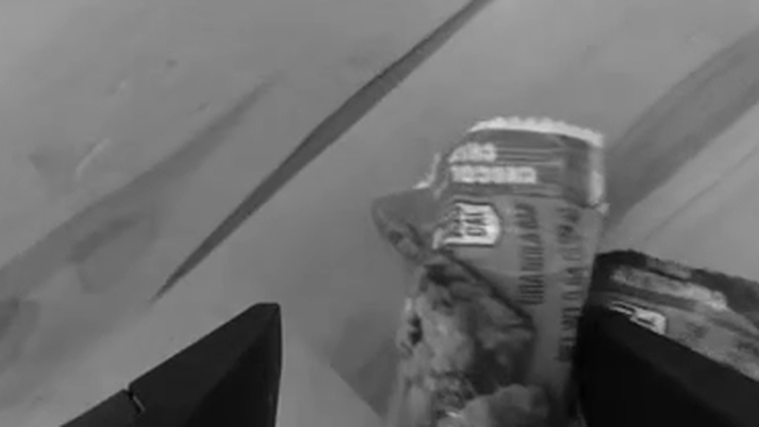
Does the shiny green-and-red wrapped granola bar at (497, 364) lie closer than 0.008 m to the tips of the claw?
No.
